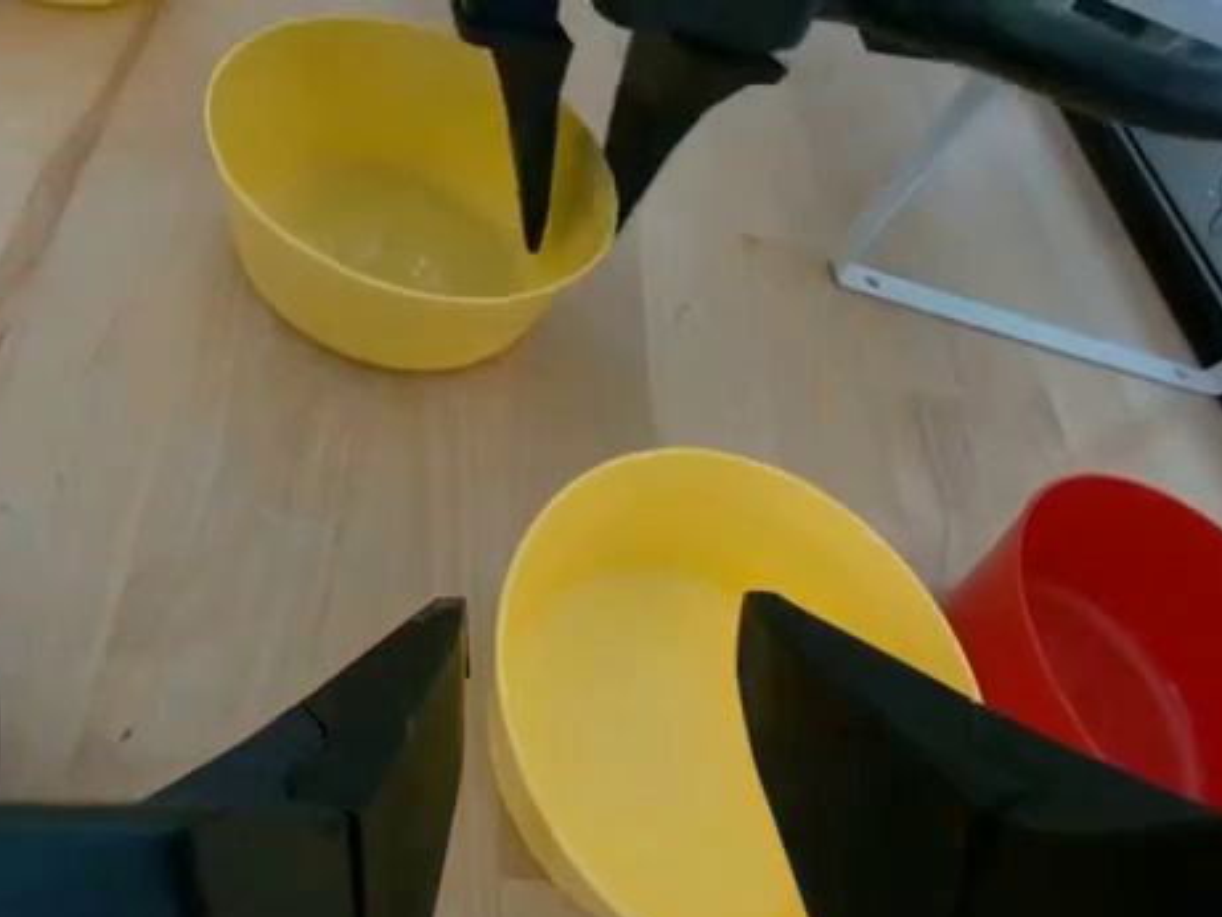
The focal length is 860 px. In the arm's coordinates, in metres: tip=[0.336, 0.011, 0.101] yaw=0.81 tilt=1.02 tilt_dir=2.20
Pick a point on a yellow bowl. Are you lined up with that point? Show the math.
Yellow bowl: pixel (359, 128)
Going straight down, the gripper lands at: (427, 830)
Gap right in the picture ≈ -0.041 m
Gap up in the picture ≈ 0.215 m
Picture right, in the arm's axes = (cos(yaw), sin(yaw)) = (cos(0.81), sin(0.81)) = (0.689, 0.724)
Picture up, in the arm's axes = (-sin(yaw), cos(yaw)) = (-0.724, 0.689)
Move = gap right · picture right + gap up · picture up = -0.041 · (0.689, 0.724) + 0.215 · (-0.724, 0.689) = (-0.184, 0.118) m
New position = tip + move = (0.336, 0.011) + (-0.184, 0.118) = (0.152, 0.129) m
Length of the move = √((-0.184)² + 0.118²) = 0.219 m
Lined up (within 0.02 m)? 0.219 ≥ 0.02, so no
